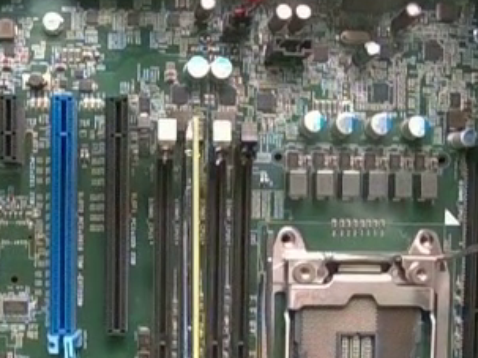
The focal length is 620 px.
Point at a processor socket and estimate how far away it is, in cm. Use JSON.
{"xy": [354, 349], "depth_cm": 24.9}
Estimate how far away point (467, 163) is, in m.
0.249
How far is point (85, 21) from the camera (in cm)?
24.2
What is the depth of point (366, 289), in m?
0.245
